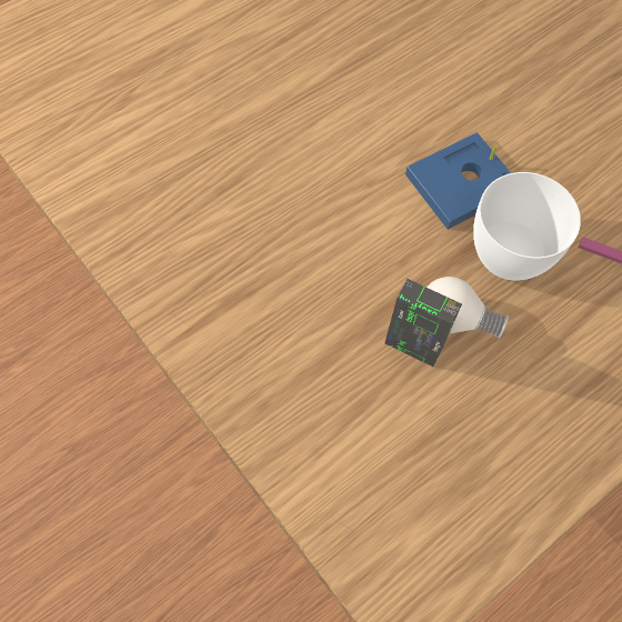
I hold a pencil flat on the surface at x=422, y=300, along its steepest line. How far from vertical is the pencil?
90°
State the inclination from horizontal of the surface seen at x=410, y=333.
90°
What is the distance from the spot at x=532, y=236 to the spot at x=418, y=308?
23.1 centimetres
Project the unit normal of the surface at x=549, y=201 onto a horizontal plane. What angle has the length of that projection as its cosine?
6°
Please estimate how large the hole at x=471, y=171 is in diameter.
2.5 centimetres
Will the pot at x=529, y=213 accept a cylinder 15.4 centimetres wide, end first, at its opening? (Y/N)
N
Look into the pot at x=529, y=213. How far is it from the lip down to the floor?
7.4 centimetres
